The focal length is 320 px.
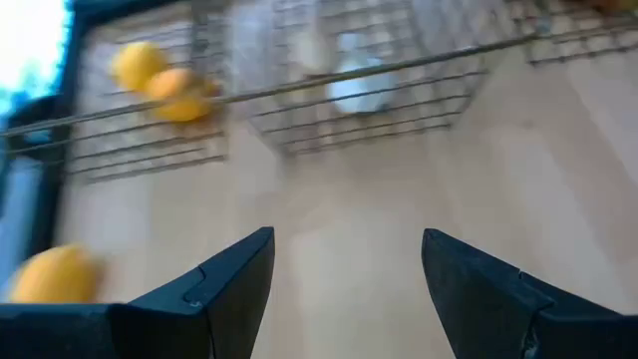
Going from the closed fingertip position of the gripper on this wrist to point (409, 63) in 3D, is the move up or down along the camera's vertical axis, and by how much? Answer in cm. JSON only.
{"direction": "up", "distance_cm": 8.8}

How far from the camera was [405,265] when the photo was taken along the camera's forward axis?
25.7 centimetres

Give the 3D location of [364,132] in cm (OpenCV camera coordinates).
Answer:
(4.1, -4.9, 31.0)

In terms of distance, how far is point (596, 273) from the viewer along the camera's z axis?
9.10 inches

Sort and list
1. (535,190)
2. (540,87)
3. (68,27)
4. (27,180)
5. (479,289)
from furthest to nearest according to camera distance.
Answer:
(68,27) → (27,180) → (540,87) → (535,190) → (479,289)

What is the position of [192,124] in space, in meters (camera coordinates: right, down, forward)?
(-0.140, -0.064, 0.350)

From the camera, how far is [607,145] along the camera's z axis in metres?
0.26

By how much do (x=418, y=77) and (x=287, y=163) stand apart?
157 millimetres

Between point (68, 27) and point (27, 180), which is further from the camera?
point (68, 27)

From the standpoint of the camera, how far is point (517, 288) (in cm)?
6.6

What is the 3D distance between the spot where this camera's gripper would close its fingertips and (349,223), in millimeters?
170

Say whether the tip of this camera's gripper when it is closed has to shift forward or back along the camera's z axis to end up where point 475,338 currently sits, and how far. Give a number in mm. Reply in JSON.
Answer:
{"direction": "back", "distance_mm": 34}

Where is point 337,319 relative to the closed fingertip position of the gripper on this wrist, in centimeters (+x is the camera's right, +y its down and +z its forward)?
(0.2, 8.7, 14.1)

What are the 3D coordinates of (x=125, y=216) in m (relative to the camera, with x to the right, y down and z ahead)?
(-0.197, 0.034, 0.321)

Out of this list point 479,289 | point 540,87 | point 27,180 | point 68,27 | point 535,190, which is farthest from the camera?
point 68,27

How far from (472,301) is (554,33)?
1.151ft

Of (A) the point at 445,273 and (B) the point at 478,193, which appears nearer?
(A) the point at 445,273

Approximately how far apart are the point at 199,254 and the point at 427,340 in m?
0.20

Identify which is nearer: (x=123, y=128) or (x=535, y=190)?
(x=535, y=190)

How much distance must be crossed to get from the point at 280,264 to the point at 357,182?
98 mm

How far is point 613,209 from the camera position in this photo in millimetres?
245

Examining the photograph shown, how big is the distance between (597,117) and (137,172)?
441mm

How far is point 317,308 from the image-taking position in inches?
10.09

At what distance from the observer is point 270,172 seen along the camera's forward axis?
1.025ft

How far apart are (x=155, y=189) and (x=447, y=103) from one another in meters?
0.30

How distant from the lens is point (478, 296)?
0.07m

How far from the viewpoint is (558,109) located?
28.4 centimetres
